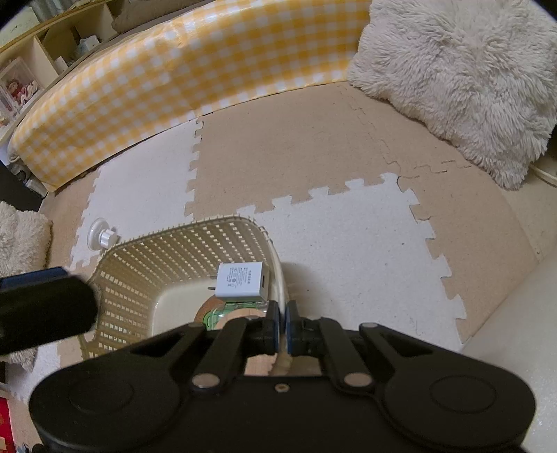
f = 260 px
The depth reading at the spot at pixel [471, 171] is 28.3 cm.
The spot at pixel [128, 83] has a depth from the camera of 35.3 cm.
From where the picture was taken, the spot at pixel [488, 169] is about 27.1 cm away.
